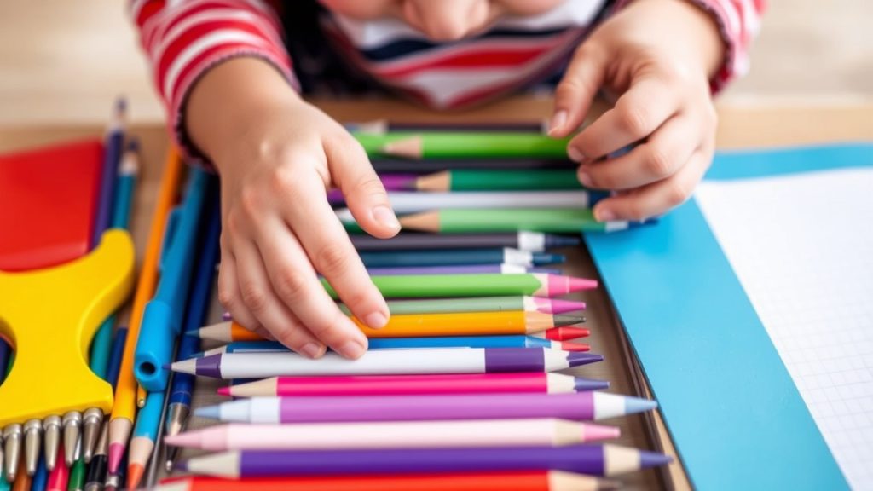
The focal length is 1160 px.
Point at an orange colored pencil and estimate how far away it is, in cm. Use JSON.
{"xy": [426, 324], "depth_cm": 46.8}
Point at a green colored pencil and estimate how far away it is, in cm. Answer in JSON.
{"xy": [473, 286], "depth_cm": 48.4}
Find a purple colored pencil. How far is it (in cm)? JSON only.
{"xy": [430, 459], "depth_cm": 42.1}
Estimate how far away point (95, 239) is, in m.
0.542
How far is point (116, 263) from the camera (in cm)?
52.4
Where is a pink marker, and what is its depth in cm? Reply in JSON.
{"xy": [396, 436], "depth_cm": 42.7}
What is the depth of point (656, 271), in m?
0.508
